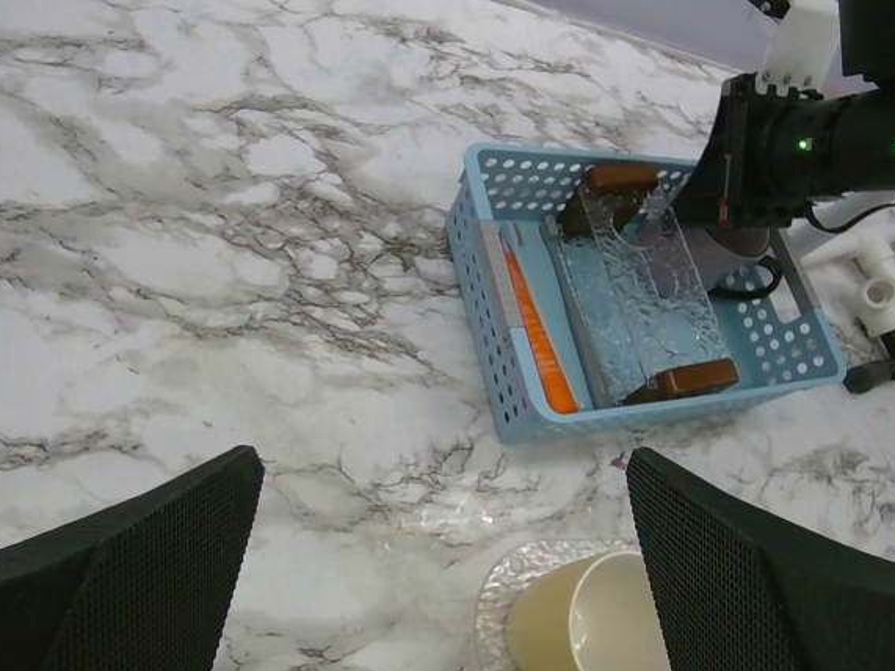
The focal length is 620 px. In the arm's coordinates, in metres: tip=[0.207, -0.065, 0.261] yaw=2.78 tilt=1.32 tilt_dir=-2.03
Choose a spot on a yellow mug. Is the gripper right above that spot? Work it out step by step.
Yellow mug: at (593, 599)
Going straight down, the gripper lands at: (306, 582)
Error right in the picture ≈ 0.177 m
Error up in the picture ≈ -0.008 m
Picture right, in the arm's axes = (cos(yaw), sin(yaw)) = (cos(2.78), sin(2.78)) = (-0.935, 0.354)
Picture up, in the arm's axes = (-sin(yaw), cos(yaw)) = (-0.354, -0.935)
Move = error right · picture right + error up · picture up = 0.177 · (-0.935, 0.354) + (-0.008) · (-0.354, -0.935) = (-0.163, 0.070) m
Goal = tip + move = (0.207, -0.065) + (-0.163, 0.070) = (0.044, 0.005) m
Distance to move = √((-0.163)² + 0.070²) = 0.177 m
Lined up (within 0.02 m)? 0.177 ≥ 0.02, so no
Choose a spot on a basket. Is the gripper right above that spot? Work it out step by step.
Basket: at (513, 187)
Going straight down, the gripper lands at: (306, 582)
Error right in the picture ≈ 0.123 m
Error up in the picture ≈ 0.298 m
Picture right, in the arm's axes = (cos(yaw), sin(yaw)) = (cos(2.78), sin(2.78)) = (-0.935, 0.354)
Picture up, in the arm's axes = (-sin(yaw), cos(yaw)) = (-0.354, -0.935)
Move = error right · picture right + error up · picture up = 0.123 · (-0.935, 0.354) + 0.298 · (-0.354, -0.935) = (-0.220, -0.235) m
Goal = tip + move = (0.207, -0.065) + (-0.220, -0.235) = (-0.013, -0.300) m
Distance to move = √((-0.220)² + (-0.235)²) = 0.322 m
Lined up (within 0.02 m)? 0.322 ≥ 0.02, so no
